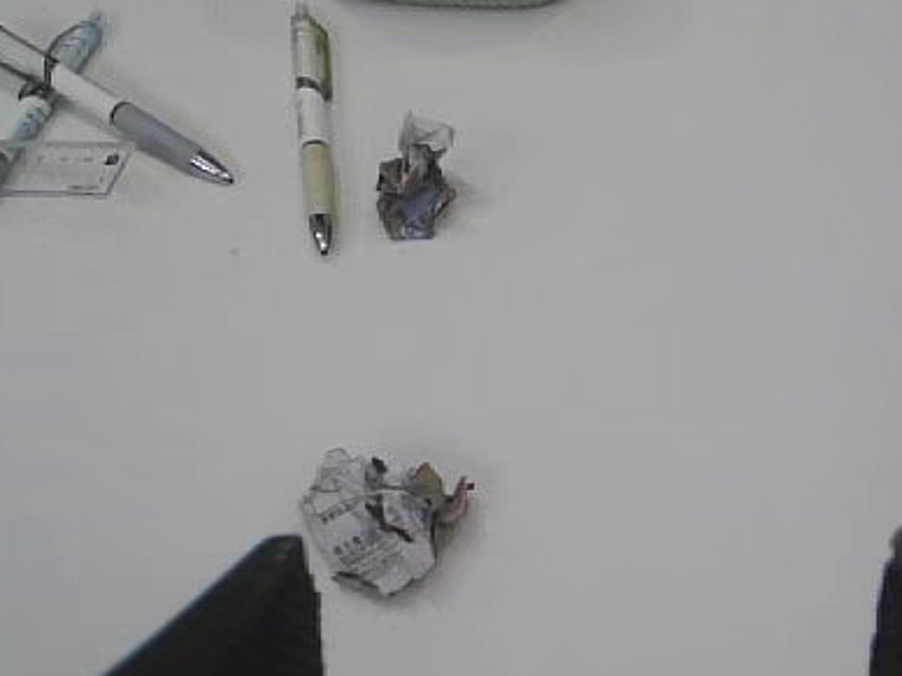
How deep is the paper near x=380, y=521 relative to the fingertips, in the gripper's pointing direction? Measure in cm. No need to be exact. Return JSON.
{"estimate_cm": 19}
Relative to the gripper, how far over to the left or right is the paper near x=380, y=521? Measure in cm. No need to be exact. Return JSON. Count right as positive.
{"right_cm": -6}
